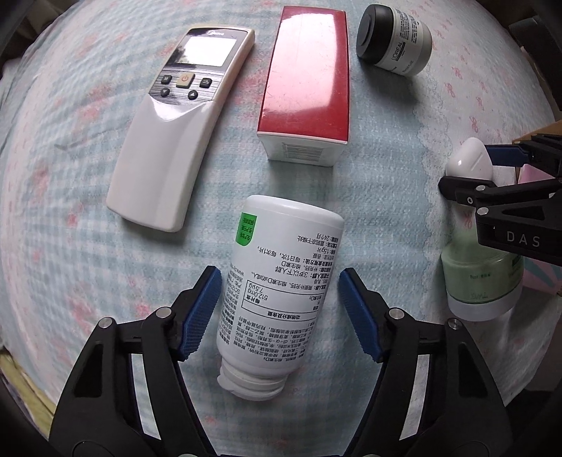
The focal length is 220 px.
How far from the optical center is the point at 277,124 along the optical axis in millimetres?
87

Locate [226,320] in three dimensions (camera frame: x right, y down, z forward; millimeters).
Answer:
(-25, 48, 92)

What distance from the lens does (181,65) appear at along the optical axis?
0.115 m

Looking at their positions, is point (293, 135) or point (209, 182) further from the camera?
point (209, 182)

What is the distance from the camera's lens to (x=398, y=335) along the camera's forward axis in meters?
0.062

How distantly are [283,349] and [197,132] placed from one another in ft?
0.418

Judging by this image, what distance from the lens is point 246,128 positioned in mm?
131

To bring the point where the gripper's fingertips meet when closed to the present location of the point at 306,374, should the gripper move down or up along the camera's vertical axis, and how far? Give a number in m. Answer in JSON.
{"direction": "down", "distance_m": 0.072}

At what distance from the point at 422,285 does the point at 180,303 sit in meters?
0.152

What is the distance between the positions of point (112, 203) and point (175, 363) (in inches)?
4.38

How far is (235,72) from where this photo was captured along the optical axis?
0.123m

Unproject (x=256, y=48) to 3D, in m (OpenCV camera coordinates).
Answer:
(-0.019, -0.139, 0.136)

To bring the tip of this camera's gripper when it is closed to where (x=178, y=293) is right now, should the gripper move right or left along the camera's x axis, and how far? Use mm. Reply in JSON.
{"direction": "left", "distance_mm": 65}

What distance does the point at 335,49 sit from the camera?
0.290ft

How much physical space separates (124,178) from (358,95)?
6.91 inches

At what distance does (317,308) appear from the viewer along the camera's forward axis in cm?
9.2

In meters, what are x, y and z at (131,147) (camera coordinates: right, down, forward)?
(-0.101, -0.048, 0.115)

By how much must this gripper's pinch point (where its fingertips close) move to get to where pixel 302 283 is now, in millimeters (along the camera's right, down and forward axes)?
(9, -9, -45)

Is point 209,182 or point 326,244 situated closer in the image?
point 326,244

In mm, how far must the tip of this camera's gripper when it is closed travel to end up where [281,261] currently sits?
50

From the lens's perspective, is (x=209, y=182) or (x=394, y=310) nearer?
(x=394, y=310)

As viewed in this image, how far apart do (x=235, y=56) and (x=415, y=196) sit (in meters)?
0.160

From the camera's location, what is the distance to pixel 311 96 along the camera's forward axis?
0.287ft

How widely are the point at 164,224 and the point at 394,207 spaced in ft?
0.477

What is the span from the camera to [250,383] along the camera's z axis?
83mm
